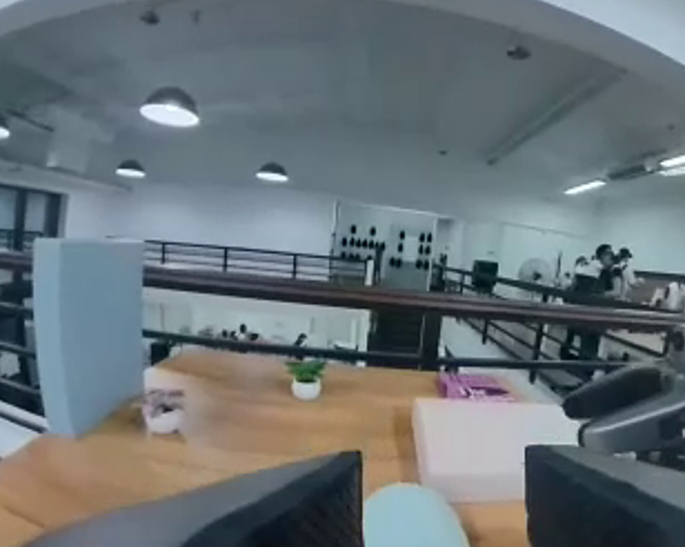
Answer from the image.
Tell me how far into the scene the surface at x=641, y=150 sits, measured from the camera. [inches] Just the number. 143.5
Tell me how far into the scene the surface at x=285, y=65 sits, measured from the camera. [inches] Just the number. 156.6
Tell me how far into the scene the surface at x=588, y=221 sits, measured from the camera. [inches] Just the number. 208.2
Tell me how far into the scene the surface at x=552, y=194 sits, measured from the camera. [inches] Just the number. 208.4
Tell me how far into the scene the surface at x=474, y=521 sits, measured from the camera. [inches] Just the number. 14.4
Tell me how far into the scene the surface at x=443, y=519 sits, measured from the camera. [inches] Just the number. 12.9
